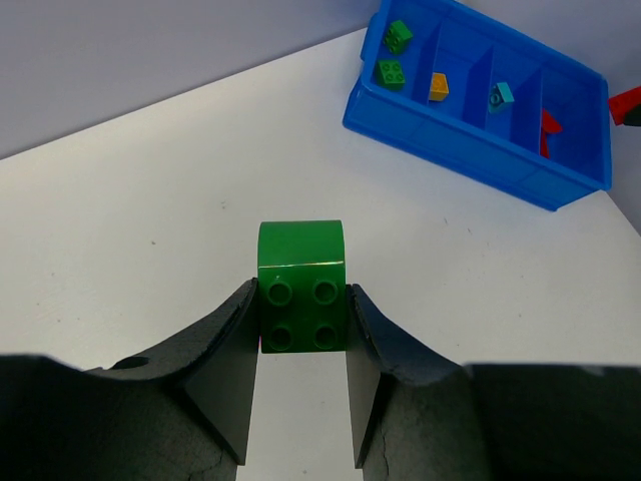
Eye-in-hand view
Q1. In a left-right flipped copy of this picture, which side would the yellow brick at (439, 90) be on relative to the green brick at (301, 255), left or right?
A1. left

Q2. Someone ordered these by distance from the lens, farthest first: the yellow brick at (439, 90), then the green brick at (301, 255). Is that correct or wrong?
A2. correct

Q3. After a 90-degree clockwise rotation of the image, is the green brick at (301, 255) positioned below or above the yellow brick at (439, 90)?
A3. above

